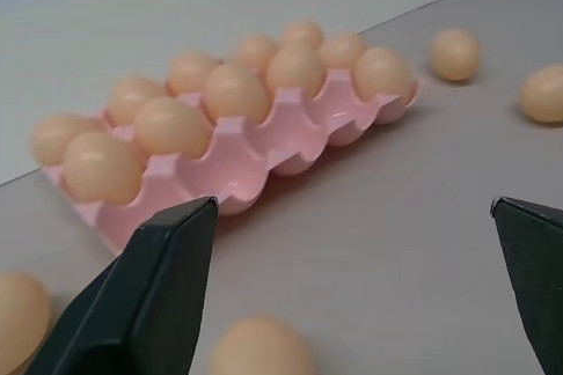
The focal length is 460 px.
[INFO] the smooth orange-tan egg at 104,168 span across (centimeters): 4
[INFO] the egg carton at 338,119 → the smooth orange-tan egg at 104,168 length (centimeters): 13
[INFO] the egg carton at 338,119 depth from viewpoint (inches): 10
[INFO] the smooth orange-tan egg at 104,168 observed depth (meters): 0.23
